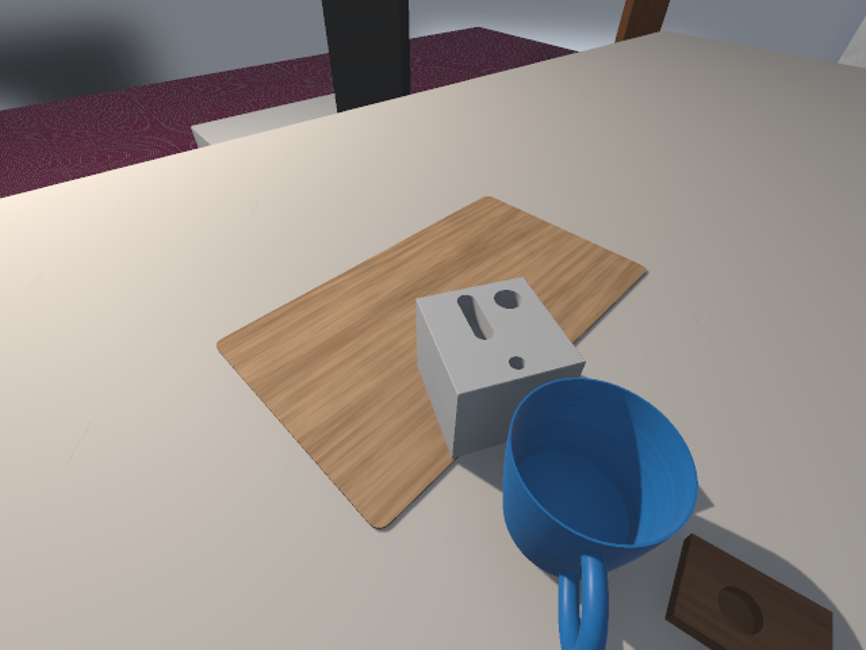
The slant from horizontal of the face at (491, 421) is 90 deg.
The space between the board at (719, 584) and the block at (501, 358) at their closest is 91 mm.
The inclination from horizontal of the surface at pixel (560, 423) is 84 deg.
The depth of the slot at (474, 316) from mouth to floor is 18 mm.
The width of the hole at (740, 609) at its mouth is 20 mm.
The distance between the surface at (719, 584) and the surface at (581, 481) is 79 mm.
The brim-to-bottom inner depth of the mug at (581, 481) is 68 mm.
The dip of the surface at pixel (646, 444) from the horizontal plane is 86 deg.
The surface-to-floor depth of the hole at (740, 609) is 8 mm.
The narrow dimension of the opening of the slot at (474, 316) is 12 mm.
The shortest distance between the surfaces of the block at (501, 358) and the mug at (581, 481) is 8 mm.
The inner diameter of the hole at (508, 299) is 18 mm.
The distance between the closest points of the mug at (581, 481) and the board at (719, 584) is 26 mm.
